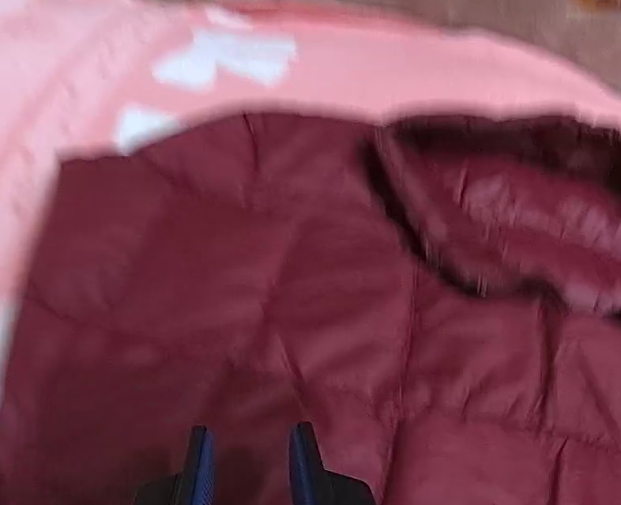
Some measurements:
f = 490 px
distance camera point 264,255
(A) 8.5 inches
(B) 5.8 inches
(A)
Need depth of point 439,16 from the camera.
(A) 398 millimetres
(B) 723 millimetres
(A)
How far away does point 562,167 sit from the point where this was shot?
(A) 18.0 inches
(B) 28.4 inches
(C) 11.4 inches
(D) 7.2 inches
(C)
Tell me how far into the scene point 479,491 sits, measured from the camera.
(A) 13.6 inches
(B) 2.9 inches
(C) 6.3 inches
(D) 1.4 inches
(C)
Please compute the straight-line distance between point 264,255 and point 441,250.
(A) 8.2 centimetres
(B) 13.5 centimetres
(A)
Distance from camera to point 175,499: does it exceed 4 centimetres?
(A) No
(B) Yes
(B)
